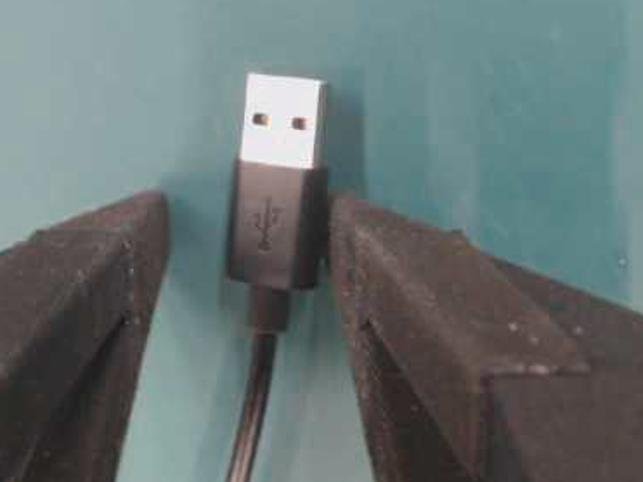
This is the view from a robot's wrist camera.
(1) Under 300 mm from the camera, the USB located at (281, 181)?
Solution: Yep
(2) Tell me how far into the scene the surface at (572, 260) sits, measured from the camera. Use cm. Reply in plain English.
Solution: The z-distance from the camera to the surface at (572, 260) is 16.1 cm.
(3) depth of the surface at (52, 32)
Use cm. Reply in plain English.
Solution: In camera coordinates, the surface at (52, 32) has a depth of 15.6 cm.
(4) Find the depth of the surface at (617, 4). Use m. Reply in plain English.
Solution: Relative to the camera, the surface at (617, 4) sits at a depth of 0.155 m.
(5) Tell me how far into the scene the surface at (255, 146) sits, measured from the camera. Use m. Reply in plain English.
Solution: Along the camera's viewing axis, the surface at (255, 146) is 0.149 m out.
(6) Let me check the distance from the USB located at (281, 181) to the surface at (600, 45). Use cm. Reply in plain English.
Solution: The Euclidean distance from the USB located at (281, 181) to the surface at (600, 45) measures 4.7 cm.
